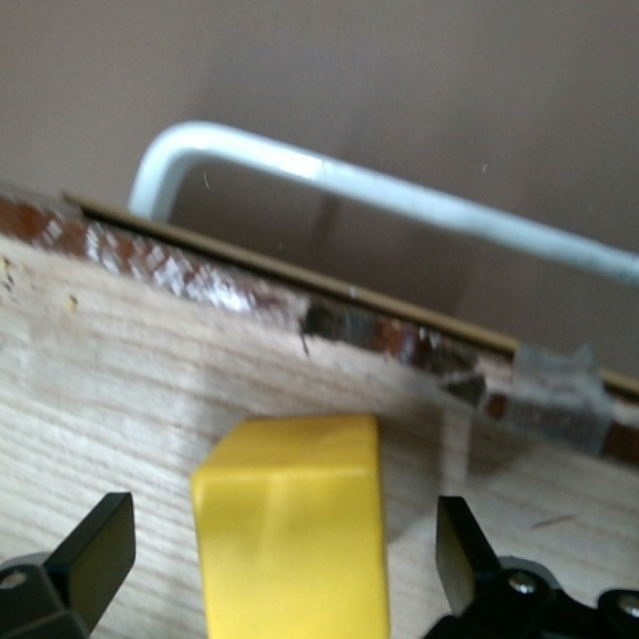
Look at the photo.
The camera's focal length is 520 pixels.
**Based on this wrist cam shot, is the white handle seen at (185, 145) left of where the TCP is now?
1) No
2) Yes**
2) Yes

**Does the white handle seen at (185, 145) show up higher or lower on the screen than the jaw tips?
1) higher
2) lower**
1) higher

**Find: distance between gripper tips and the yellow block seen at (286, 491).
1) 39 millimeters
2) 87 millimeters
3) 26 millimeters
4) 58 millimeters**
1) 39 millimeters

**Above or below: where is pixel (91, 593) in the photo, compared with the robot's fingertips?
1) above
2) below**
2) below

